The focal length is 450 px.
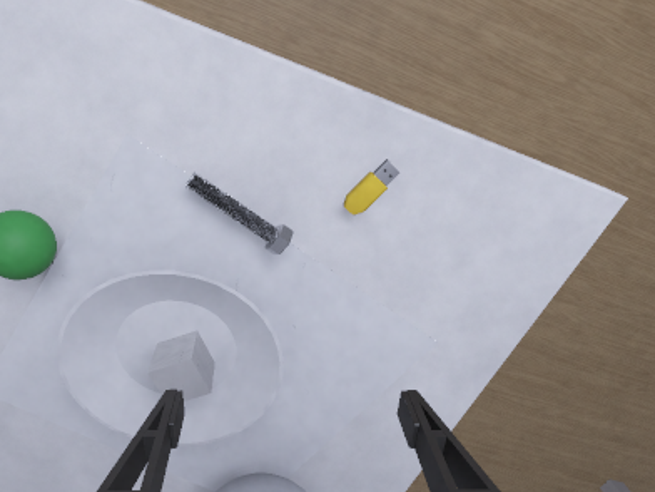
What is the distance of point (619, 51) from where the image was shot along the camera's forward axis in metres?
1.262

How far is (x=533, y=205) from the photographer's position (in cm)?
32.7

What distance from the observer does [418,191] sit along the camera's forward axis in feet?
1.020

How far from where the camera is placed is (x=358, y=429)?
0.400 metres

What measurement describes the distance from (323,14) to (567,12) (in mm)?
595

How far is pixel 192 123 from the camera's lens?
10.63 inches

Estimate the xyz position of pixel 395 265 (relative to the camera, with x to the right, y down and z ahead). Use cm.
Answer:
(4.7, 1.5, 33.2)

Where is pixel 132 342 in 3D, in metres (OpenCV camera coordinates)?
(-0.150, 0.074, 0.324)

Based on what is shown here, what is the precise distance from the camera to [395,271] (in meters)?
0.335

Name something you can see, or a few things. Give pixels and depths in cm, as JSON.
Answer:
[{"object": "ball", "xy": [15, 245], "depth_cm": 24.3}, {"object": "plug", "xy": [370, 188], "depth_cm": 29.4}, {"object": "cube", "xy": [182, 365], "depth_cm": 29.8}, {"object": "bolt", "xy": [243, 215], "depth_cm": 28.4}]

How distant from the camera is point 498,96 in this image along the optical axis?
126.3 centimetres

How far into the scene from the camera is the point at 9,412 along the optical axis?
0.342 meters
